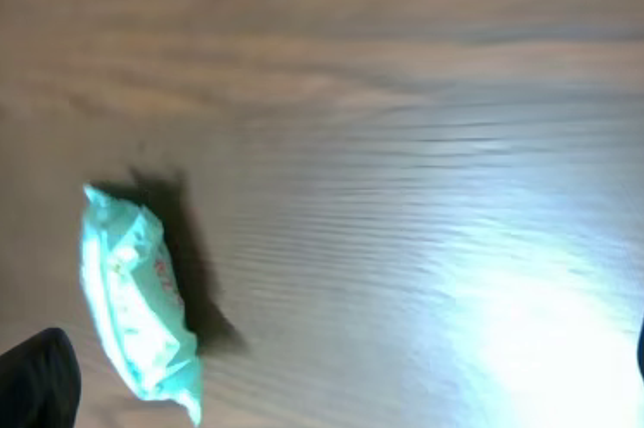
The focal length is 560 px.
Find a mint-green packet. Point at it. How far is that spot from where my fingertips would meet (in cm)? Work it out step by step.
Where the fingertips would meet: at (339, 362), depth ≈ 9.5 cm
Mint-green packet: at (128, 280), depth ≈ 27.6 cm
Ahead = object depth - fingertip depth = 27.6 - 9.5 = 18.1 cm
Right of the fingertips ≈ -10.4 cm
Down from the fingertips ≈ 2.6 cm
Distance = √(ahead² + right² + down²) = √(18.1² + (-10.4)² + 2.6²) = 21.0 cm
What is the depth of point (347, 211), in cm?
24.7
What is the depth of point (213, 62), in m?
0.256
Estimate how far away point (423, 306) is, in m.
0.243
